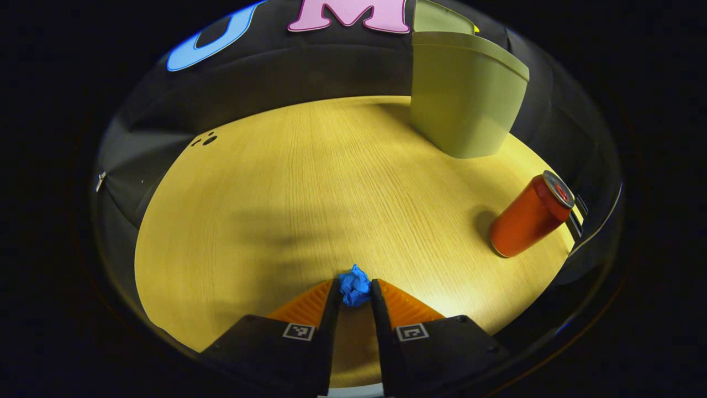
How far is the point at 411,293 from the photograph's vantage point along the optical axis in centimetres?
13.5

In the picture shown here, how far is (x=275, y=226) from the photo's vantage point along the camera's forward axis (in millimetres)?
182

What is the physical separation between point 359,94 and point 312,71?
0.185 meters

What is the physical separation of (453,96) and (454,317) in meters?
0.312

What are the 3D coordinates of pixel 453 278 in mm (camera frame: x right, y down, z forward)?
(99, 84, 140)

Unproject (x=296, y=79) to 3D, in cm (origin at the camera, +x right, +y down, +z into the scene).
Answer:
(-16.4, -40.1, 36.8)

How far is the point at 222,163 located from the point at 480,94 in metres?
0.464

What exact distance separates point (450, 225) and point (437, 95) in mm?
253

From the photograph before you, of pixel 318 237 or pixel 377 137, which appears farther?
pixel 377 137

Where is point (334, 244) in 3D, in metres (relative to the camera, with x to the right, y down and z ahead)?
(-0.019, 0.046, 0.170)

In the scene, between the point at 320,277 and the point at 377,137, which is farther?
the point at 377,137

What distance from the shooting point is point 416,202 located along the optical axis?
20.2 cm

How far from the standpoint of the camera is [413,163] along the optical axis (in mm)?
251

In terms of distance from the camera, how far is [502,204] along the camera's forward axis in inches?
7.75

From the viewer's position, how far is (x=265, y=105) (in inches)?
16.49

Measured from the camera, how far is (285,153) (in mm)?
274

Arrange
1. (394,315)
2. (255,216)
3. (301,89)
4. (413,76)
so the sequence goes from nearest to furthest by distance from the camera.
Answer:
(394,315) → (255,216) → (413,76) → (301,89)

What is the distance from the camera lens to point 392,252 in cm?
16.3

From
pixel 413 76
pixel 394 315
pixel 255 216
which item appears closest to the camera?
pixel 394 315

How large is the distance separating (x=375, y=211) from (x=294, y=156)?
0.169 metres

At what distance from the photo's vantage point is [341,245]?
0.553 ft

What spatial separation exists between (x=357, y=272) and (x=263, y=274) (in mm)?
94
